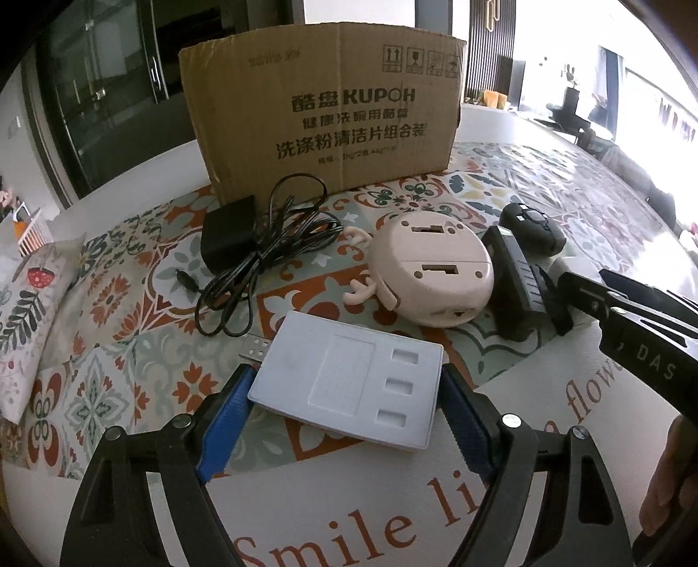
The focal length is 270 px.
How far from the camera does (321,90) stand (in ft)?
0.473

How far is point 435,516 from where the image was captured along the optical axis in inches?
3.22

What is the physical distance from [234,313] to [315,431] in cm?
8.4

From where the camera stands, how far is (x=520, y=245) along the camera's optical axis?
16.6 cm

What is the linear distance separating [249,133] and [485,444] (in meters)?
0.206

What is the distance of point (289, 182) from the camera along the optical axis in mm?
194

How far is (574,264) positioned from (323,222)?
183mm

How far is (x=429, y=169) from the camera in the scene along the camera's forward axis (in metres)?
0.243

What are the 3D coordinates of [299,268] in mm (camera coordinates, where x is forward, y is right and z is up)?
(172, -30, 19)

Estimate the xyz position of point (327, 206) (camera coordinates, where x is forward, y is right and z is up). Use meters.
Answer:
(0.215, -0.015, 0.075)

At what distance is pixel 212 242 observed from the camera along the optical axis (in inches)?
6.09

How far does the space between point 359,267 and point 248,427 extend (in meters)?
0.114

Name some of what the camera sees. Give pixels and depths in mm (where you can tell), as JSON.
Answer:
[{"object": "brown KUPOH cardboard box", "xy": [323, 109], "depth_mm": 157}, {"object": "flat pale-blue plastic tray", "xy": [349, 378], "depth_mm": 104}, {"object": "patterned cushion", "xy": [31, 306]}, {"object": "pink round antlered gadget", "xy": [431, 270], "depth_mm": 123}]

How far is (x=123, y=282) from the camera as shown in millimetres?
175

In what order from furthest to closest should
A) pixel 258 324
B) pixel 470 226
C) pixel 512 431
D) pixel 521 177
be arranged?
pixel 521 177 > pixel 470 226 > pixel 258 324 > pixel 512 431

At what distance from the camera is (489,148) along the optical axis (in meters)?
0.320

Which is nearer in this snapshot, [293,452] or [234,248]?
[293,452]

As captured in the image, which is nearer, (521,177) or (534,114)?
(521,177)
